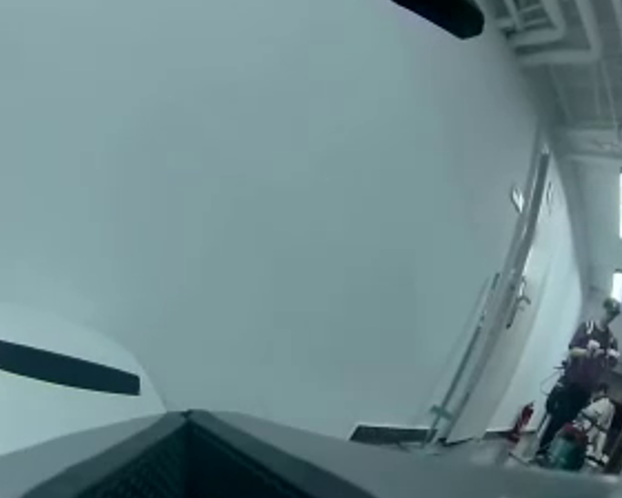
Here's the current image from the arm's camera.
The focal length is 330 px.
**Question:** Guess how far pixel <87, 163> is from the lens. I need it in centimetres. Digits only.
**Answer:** 55.4

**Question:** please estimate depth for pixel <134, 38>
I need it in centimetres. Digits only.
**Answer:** 57.0

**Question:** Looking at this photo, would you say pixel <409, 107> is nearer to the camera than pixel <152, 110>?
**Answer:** no

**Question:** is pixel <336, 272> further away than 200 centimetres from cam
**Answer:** no

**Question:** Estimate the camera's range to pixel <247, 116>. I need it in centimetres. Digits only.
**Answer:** 77.6

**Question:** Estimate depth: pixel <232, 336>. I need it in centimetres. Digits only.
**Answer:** 85.8

